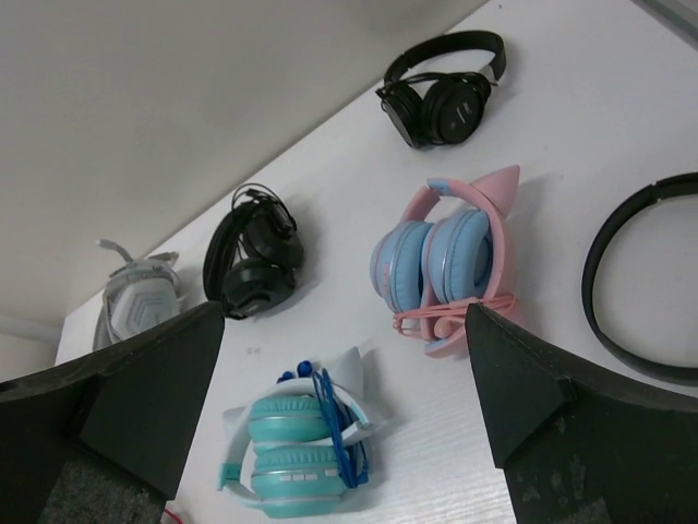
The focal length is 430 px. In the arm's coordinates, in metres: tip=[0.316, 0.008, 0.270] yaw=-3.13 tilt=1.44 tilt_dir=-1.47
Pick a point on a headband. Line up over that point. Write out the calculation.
Headband: at (682, 185)
Spot straight below the gripper: (543, 424)
Error right in the picture ≈ 0.140 m
Error up in the picture ≈ 0.156 m
Picture right, in the arm's axes = (cos(yaw), sin(yaw)) = (cos(-3.13), sin(-3.13)) = (-1.000, -0.012)
Picture up, in the arm's axes = (-sin(yaw), cos(yaw)) = (0.012, -1.000)
Move = error right · picture right + error up · picture up = 0.140 · (-1.000, -0.012) + 0.156 · (0.012, -1.000) = (-0.138, -0.158) m
Goal = tip + move = (0.316, 0.008) + (-0.138, -0.158) = (0.178, -0.150) m
Distance to move = √((-0.138)² + (-0.158)²) = 0.210 m
Already lined up (within 0.02 m)? 0.210 ≥ 0.02, so no
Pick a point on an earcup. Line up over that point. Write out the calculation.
Earcup: at (396, 268)
Spot straight below the gripper: (543, 424)
Error right in the picture ≈ -0.078 m
Error up in the picture ≈ 0.125 m
Picture right, in the arm's axes = (cos(yaw), sin(yaw)) = (cos(-3.13), sin(-3.13)) = (-1.000, -0.012)
Picture up, in the arm's axes = (-sin(yaw), cos(yaw)) = (0.012, -1.000)
Move = error right · picture right + error up · picture up = -0.078 · (-1.000, -0.012) + 0.125 · (0.012, -1.000) = (0.080, -0.124) m
Goal = tip + move = (0.316, 0.008) + (0.080, -0.124) = (0.396, -0.116) m
Distance to move = √(0.080² + (-0.124)²) = 0.148 m
Already lined up (within 0.02 m)? 0.148 ≥ 0.02, so no
